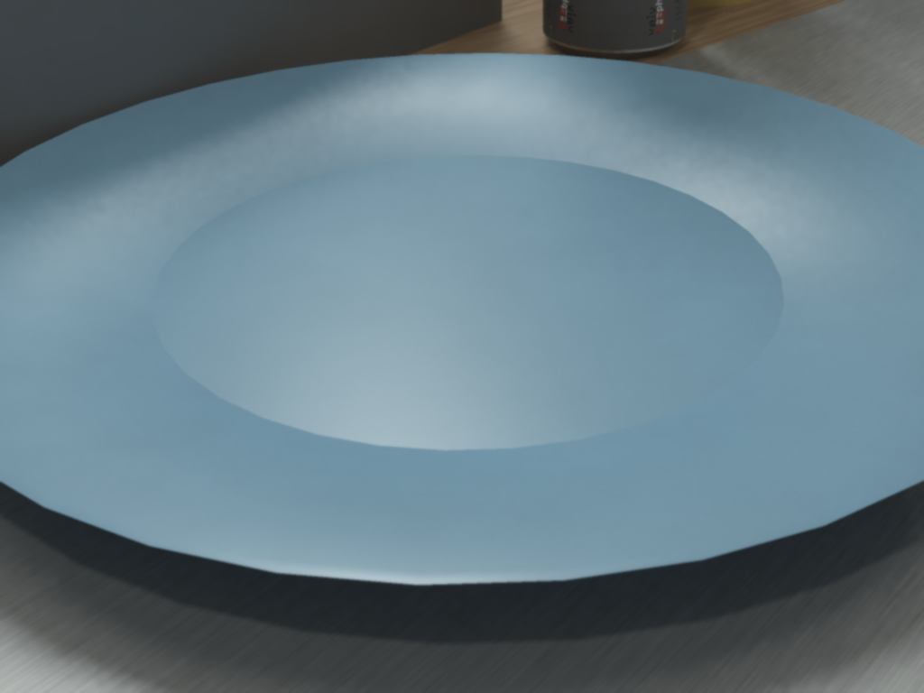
Which one's nearer, the plate @ x=464, y=318 or point x=738, y=594? point x=738, y=594
Which one's nearer, point x=331, y=443 or point x=170, y=99? point x=331, y=443
Which one's nearer, point x=401, y=143 or point x=694, y=355? point x=694, y=355
Which one's nearer, point x=275, y=77 or point x=662, y=256? point x=662, y=256
